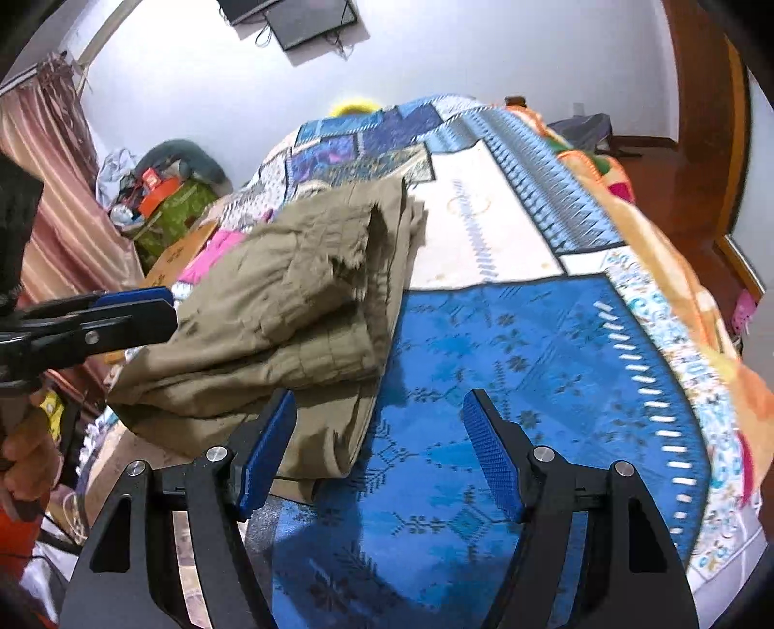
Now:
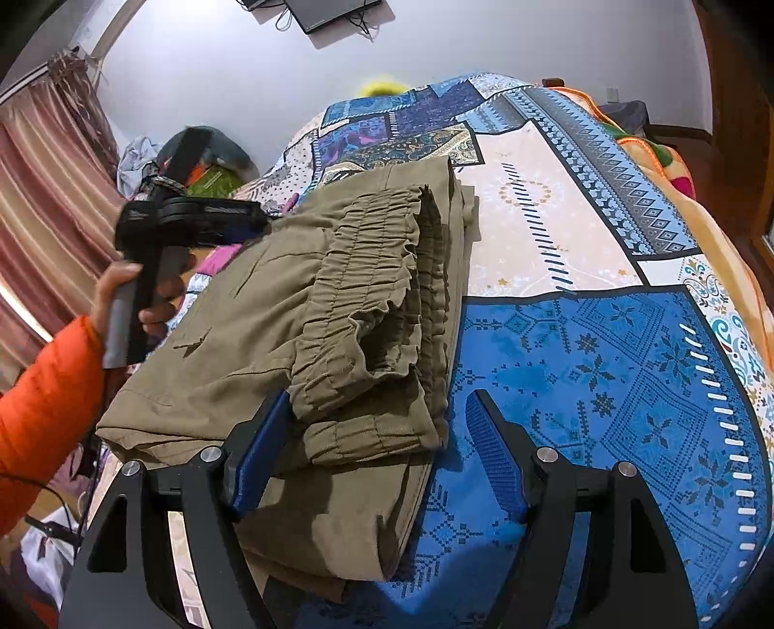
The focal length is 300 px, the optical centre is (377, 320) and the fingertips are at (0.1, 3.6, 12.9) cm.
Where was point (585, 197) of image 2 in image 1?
[520, 206]
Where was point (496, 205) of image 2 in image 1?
[442, 216]
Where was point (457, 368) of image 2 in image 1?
[398, 339]
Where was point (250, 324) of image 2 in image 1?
[237, 298]
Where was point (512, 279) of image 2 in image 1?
[447, 275]
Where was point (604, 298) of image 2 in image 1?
[525, 286]
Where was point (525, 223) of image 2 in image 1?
[464, 230]
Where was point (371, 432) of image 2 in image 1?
[327, 356]
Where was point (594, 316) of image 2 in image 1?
[514, 300]
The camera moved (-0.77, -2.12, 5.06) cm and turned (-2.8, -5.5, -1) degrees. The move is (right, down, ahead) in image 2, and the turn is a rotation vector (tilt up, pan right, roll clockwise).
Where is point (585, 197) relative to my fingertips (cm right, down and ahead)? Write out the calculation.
In image 1: (520, 206)
Lens distortion: too large to triangulate
Depth ≈ 21.8 cm
Right of the camera ≈ 19.9 cm
Down from the camera ≈ -11.9 cm
From the fingertips = (right, down, depth) − fingertips = (19.9, -11.9, 21.8) − (0.1, 3.6, 12.9) = (19.8, -15.5, 8.9) cm
Between the fingers? no
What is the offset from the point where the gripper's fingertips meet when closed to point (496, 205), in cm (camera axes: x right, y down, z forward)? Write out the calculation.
In image 1: (442, 216)
Lens distortion: too large to triangulate
Depth ≈ 25.4 cm
Right of the camera ≈ 11.2 cm
Down from the camera ≈ -10.9 cm
From the fingertips = (right, down, depth) − fingertips = (11.2, -10.9, 25.4) − (0.1, 3.6, 12.9) = (11.1, -14.5, 12.5) cm
Between the fingers? no
